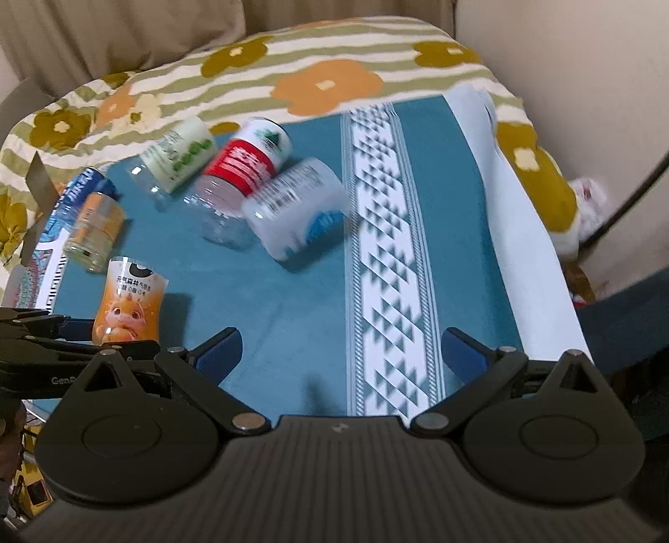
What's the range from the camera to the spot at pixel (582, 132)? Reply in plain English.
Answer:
Roughly 53.8 cm.
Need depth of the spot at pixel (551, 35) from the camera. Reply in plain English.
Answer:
The spot at pixel (551, 35) sits about 50.4 cm away.
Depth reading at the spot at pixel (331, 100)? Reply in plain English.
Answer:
68.2 cm from the camera.
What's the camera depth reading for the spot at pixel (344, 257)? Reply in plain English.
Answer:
26.3 cm from the camera.
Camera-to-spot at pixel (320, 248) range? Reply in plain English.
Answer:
Around 27.0 cm.
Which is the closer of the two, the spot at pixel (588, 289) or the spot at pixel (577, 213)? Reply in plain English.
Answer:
The spot at pixel (577, 213) is in front.
